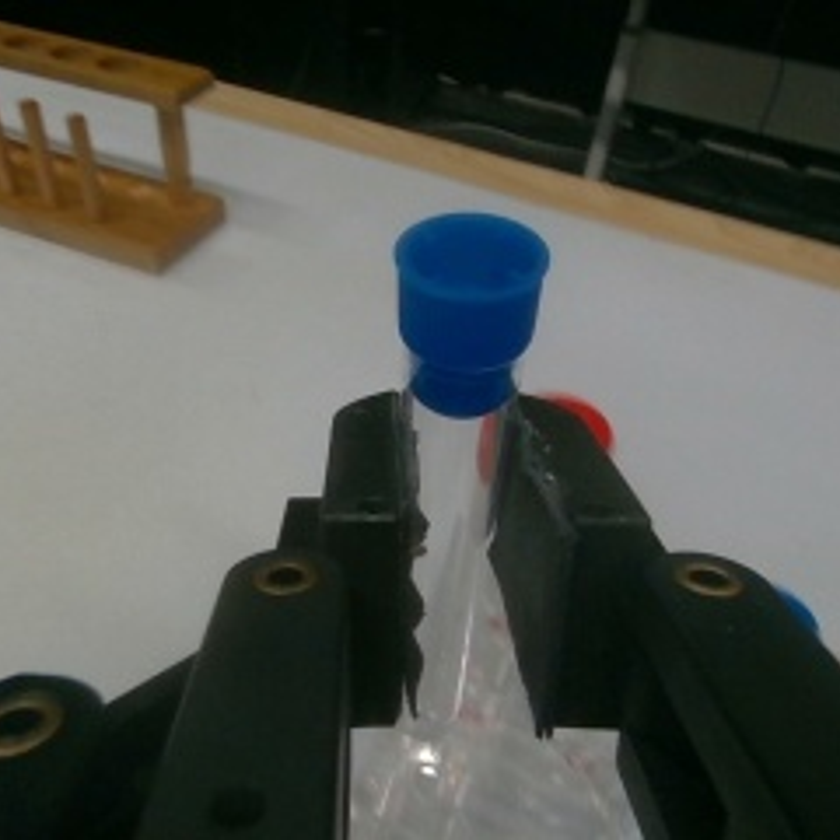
Find the true width of the blue cap at <474, 257>. 13 millimetres
When you look at this photo, can you tell me which of the two, the wooden tube rack or the blue cap at <474, 257>, is positioned farther away from the camera that took it? the wooden tube rack
Measure the blue cap at <474, 257> for me, longest side. 20 millimetres
From the blue cap at <474, 257>, how far is the wooden tube rack at <134, 218>? 379 millimetres
